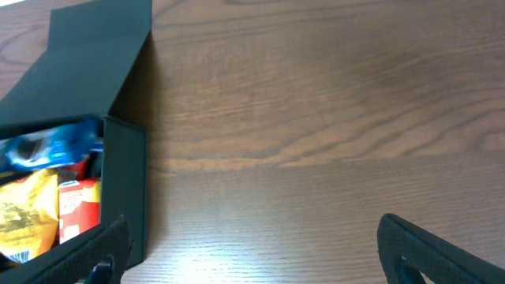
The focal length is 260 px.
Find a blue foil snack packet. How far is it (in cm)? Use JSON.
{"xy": [55, 147], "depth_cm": 30.9}
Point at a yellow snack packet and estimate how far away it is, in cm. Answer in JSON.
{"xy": [28, 196], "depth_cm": 30.8}
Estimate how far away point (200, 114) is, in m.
0.358
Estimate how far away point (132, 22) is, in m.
0.411
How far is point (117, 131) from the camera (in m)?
0.312
